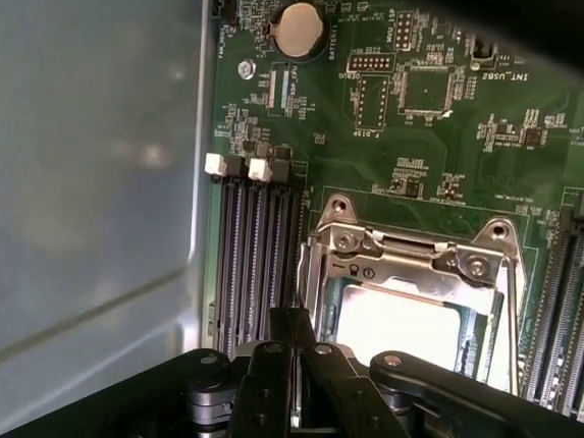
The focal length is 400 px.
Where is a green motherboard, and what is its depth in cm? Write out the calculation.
Location: (442, 140)
Endpoints: (216, 68), (558, 223)
Apparent size = sqrt((558 - 216)**2 + (223 - 68)**2) = 375 px
True size ~ 14.0 cm
Depth = focal length * true size / apparent size = 400 * 14.0 / 375 = 14.9 cm
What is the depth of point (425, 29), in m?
0.138
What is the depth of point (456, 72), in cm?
13.6
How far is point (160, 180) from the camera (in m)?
0.161
